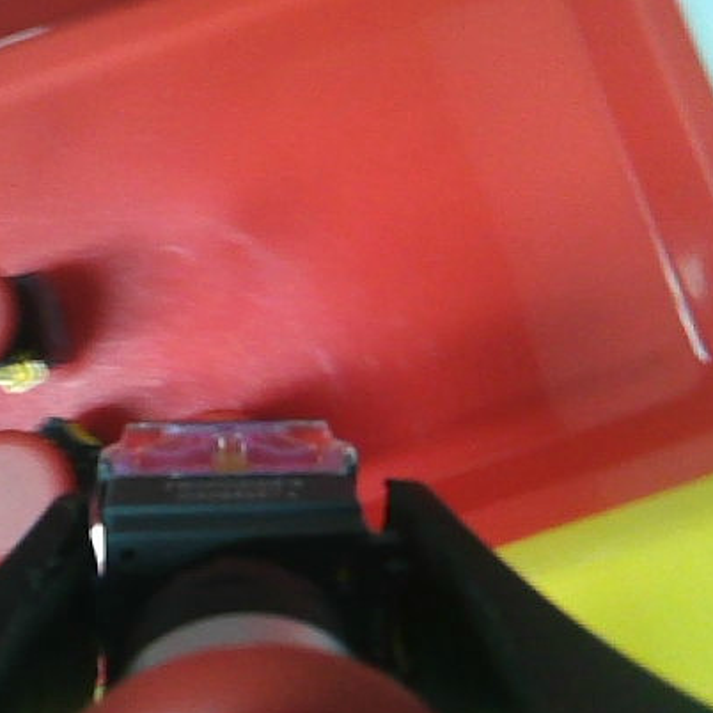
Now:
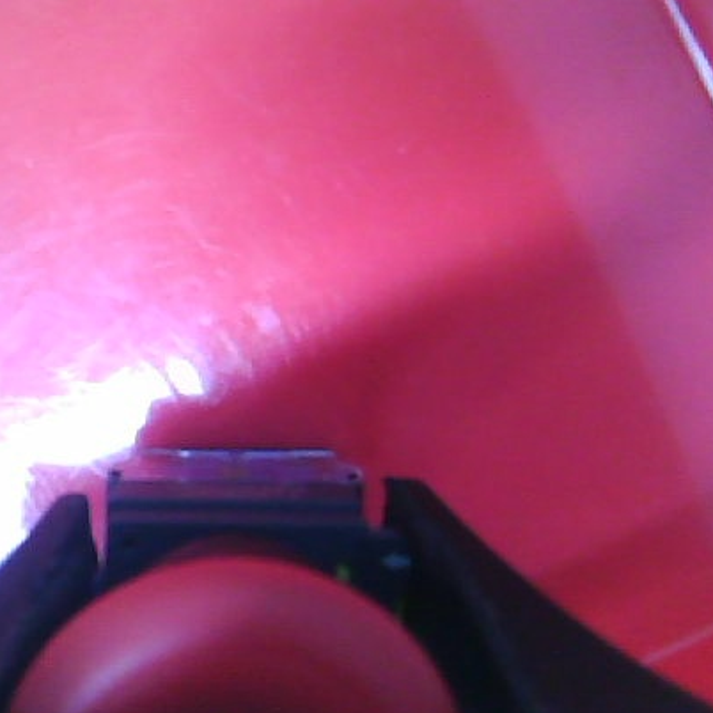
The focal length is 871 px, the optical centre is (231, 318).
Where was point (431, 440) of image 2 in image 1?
[508, 329]
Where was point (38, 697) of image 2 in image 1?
on the gripper
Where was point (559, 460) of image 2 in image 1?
[561, 345]
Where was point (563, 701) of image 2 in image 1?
on the gripper
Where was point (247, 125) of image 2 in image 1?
[449, 187]
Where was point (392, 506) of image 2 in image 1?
on the gripper
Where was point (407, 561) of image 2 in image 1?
on the gripper
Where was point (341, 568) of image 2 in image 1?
on the gripper
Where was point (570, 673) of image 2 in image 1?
on the gripper
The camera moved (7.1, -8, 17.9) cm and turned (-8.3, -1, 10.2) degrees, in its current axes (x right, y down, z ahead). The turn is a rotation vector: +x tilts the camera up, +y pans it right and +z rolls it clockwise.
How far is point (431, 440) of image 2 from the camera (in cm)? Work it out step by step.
In image 1: (508, 329)
Lens distortion: small
Without the rotation = (508, 329) rotated by (8.3, 1, -10.2) degrees = (515, 151)
Parallax in y = 151 - 440 = -289 px
Pixels from centre = 151 - 318 = -167 px
Depth = (focal length · move down - pixels from centre · move ahead) / parallax = (871 · (-8) - (-167) · 17.9) / (-289) = (-6968 - (-2989.3)) / (-289) = -3978.7 / (-289) = 13.8 cm
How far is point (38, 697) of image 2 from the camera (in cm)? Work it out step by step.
In image 1: it moves with the camera, so can't triangulate
Depth ≈ 7.0 cm
